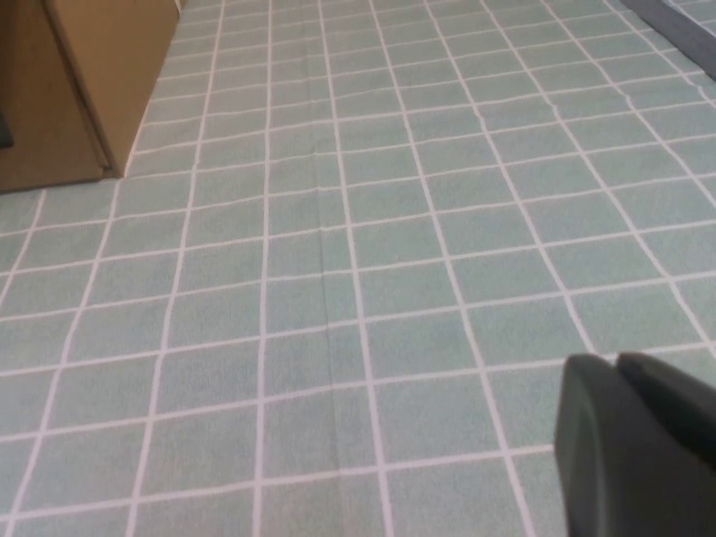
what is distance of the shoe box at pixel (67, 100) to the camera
408 millimetres
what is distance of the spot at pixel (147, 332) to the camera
328 millimetres
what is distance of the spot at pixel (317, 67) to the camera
545 millimetres
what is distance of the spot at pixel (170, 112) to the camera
512 millimetres
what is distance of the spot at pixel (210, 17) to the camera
664 millimetres
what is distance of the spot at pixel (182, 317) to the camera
334 millimetres
